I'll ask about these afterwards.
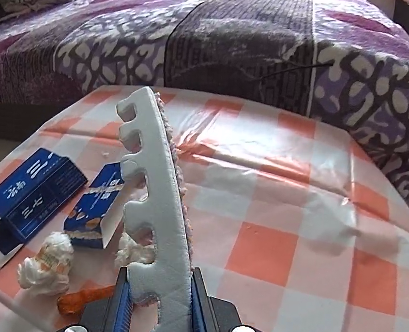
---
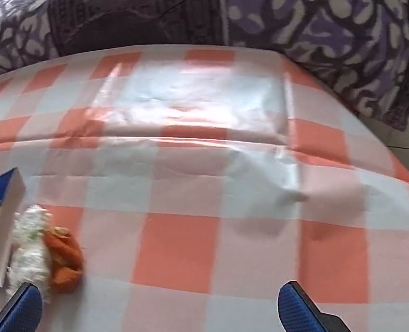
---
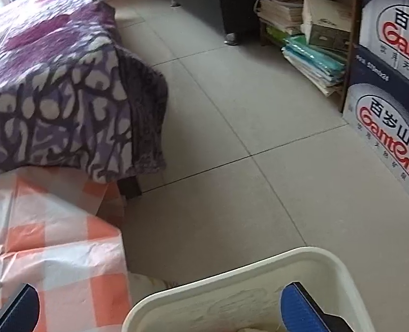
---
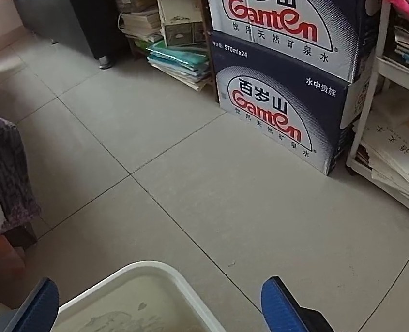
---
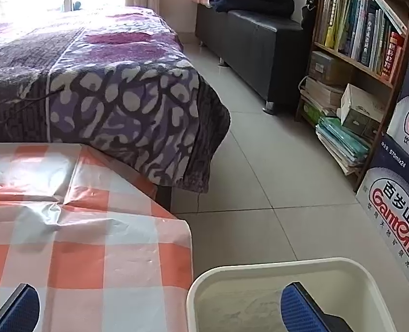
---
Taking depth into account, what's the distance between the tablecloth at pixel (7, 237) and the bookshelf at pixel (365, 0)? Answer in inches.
45.1 inches

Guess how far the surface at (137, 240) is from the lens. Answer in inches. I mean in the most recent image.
12.1 inches

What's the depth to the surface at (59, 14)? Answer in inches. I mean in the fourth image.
39.9 inches

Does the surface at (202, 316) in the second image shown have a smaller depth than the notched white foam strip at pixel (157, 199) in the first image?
no

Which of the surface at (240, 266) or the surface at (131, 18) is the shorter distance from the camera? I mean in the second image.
the surface at (240, 266)

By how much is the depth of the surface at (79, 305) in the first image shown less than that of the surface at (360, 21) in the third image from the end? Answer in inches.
15.1 inches

